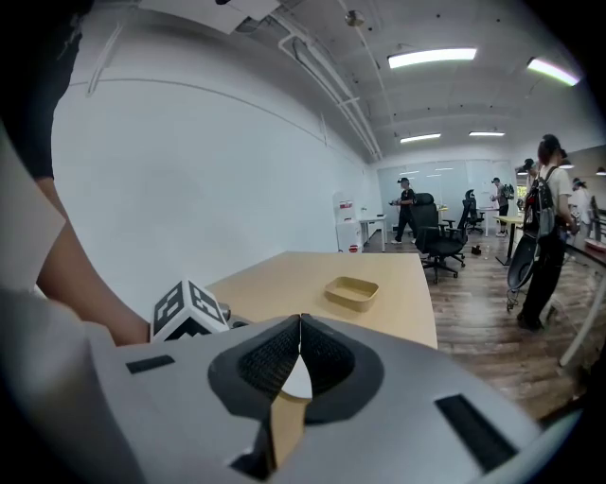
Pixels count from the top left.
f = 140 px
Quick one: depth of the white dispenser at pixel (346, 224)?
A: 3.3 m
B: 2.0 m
B
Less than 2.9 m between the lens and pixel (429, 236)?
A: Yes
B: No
A
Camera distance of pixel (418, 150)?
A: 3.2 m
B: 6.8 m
A
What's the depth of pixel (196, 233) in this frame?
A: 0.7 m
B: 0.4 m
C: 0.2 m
A
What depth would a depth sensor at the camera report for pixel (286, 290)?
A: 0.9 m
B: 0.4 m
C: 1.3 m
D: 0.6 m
D
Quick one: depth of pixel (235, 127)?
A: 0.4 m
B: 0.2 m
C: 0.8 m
C
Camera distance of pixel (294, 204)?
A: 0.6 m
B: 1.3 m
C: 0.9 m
B
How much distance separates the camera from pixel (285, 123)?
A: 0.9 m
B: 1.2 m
B
